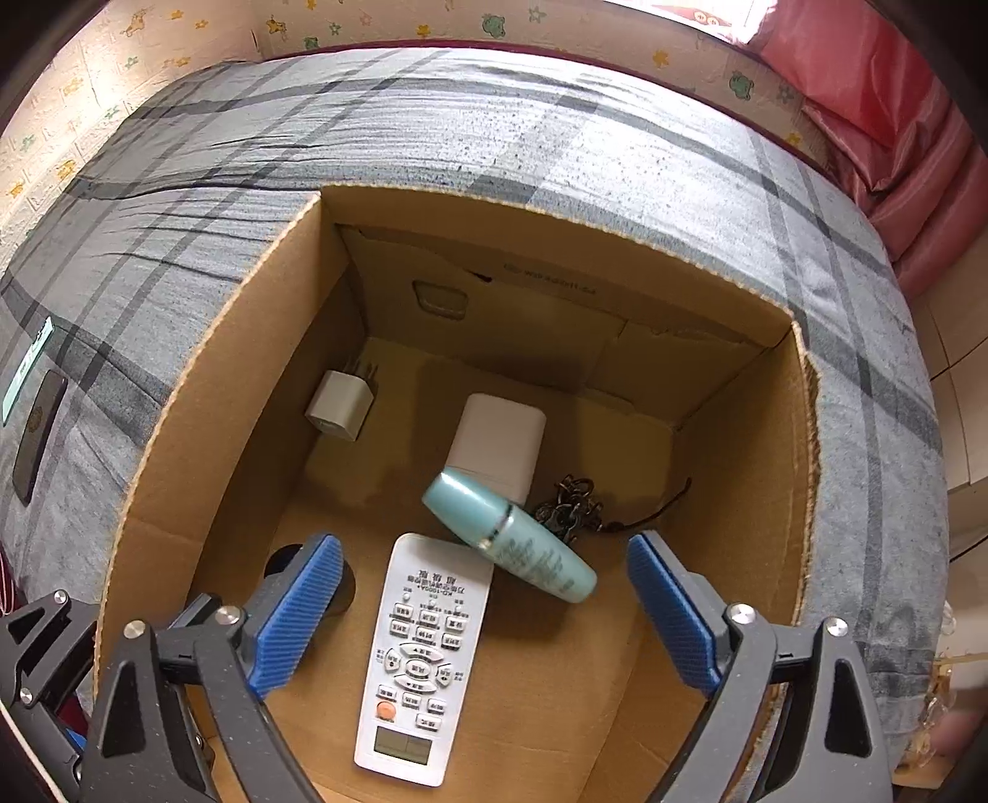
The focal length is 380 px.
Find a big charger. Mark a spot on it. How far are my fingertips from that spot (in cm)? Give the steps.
Where the fingertips would meet: at (490, 532), depth ~ 12.9 cm
Big charger: at (498, 443), depth ~ 18.3 cm
Forward = object depth - fingertip depth = 18.3 - 12.9 = 5.4 cm
Right of the fingertips ~ 0.4 cm
Down from the fingertips ~ -2.9 cm
Distance = sqrt(forward**2 + right**2 + down**2) = sqrt(5.4**2 + 0.4**2 + (-2.9)**2) = 6.1 cm
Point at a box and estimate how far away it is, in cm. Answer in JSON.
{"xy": [204, 433], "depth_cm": 11.1}
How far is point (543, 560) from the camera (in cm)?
15.4
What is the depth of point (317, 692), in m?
0.154
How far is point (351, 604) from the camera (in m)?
0.174
